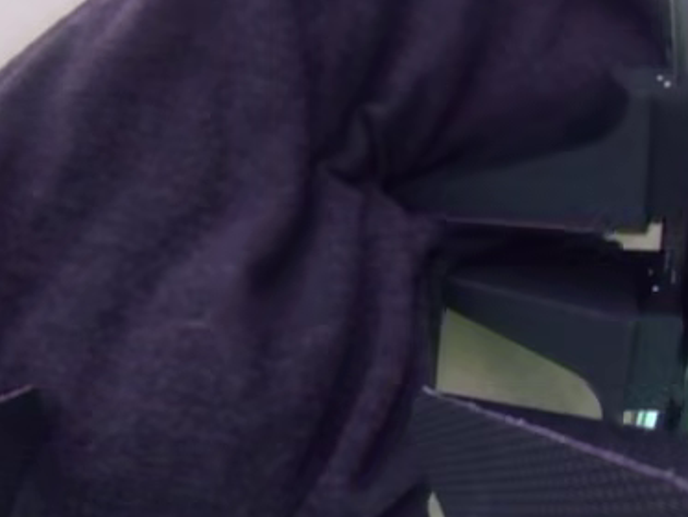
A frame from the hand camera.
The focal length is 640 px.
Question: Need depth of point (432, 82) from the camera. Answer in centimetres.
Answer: 15.2

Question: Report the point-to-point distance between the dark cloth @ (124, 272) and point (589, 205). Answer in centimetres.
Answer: 10.5

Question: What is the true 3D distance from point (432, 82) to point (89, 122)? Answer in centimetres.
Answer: 8.2

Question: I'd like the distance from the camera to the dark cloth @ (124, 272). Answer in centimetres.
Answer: 11.6

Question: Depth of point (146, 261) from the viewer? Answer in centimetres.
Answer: 11.8

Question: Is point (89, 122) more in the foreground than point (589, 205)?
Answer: Yes.

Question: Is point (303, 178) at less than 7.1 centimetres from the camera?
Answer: No.

